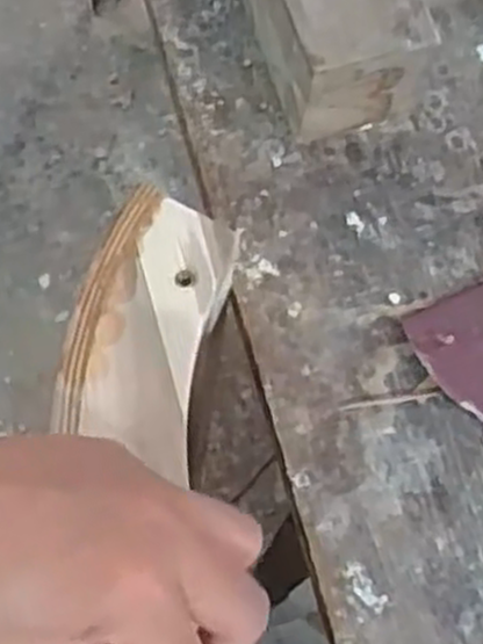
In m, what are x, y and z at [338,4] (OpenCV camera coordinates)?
(0.045, -0.148, 0.421)

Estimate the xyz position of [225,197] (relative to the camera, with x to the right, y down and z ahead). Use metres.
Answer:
(-0.008, -0.062, 0.455)

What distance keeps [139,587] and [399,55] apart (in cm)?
27.5

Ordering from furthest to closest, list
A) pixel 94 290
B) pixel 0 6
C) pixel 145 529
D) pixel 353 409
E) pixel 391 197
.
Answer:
pixel 0 6 > pixel 391 197 > pixel 353 409 > pixel 94 290 > pixel 145 529

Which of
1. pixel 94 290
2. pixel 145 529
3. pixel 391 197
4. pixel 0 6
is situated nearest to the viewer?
pixel 145 529

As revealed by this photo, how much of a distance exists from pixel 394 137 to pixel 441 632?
0.238 metres

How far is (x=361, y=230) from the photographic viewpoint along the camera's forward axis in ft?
1.489

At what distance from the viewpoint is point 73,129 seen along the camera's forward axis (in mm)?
1415

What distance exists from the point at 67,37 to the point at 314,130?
1.161m

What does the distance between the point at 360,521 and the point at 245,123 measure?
0.206 metres

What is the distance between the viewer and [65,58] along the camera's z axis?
1.472 m

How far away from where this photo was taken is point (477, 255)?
1.487ft

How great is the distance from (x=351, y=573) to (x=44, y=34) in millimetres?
1318

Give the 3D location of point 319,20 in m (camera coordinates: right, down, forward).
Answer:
(0.036, -0.139, 0.417)

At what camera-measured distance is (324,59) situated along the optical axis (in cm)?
40.9

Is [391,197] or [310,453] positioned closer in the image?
[310,453]

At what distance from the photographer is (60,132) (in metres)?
1.411

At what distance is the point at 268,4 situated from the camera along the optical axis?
0.452 meters

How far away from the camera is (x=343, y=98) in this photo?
437 millimetres

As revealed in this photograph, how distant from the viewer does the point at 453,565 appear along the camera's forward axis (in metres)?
0.400

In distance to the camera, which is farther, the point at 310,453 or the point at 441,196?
the point at 441,196

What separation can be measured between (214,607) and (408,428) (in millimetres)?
162

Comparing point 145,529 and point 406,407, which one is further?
point 406,407
